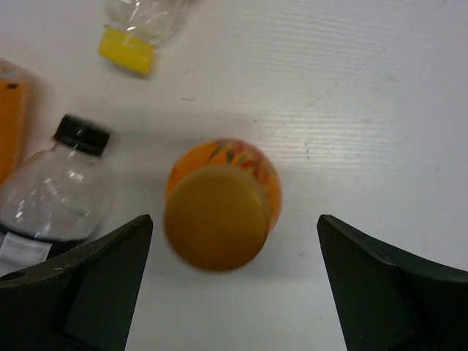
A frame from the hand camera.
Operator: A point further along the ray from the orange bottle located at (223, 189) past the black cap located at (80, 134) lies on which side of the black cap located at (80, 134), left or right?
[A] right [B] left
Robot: [B]
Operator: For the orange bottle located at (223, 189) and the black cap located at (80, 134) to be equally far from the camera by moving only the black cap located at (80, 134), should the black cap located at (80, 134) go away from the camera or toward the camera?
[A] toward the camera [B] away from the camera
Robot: [A]
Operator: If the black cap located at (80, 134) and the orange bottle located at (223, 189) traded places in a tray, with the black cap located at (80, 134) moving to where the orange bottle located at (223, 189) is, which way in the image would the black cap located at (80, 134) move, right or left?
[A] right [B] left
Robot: [A]
